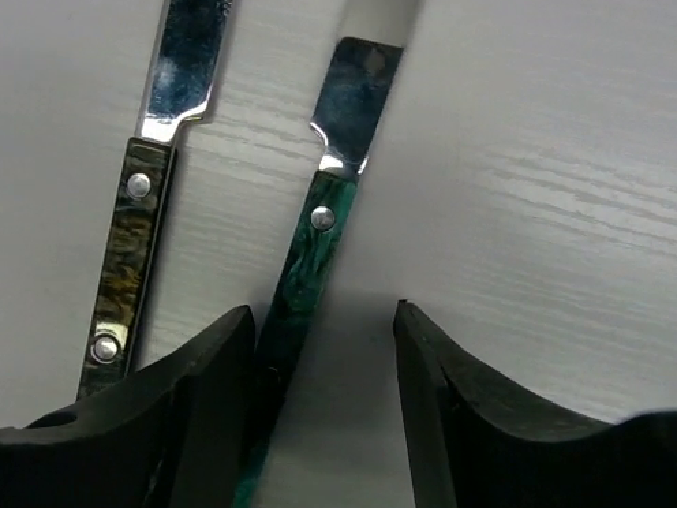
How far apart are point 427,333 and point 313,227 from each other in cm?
4.2

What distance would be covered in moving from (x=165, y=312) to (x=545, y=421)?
11.0 cm

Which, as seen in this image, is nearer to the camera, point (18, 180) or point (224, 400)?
point (224, 400)

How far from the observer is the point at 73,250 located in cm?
15.0

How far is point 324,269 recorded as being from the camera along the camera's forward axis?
14.4cm

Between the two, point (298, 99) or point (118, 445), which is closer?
point (118, 445)

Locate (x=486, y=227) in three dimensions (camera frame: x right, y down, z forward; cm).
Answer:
(4.0, -0.7, 14.4)

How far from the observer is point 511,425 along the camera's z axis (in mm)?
68

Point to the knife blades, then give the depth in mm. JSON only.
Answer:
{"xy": [194, 47], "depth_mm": 139}

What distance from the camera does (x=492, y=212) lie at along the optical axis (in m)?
0.143

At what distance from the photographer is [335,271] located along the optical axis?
0.484 ft

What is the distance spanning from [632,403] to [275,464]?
10.2 centimetres

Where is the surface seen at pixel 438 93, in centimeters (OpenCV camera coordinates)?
(2.6, -4.2, 14.0)

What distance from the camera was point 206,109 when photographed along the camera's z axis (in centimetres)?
14.3

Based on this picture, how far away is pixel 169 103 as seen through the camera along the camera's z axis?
141 millimetres

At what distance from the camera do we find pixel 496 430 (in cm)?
6.5

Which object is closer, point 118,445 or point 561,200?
point 118,445
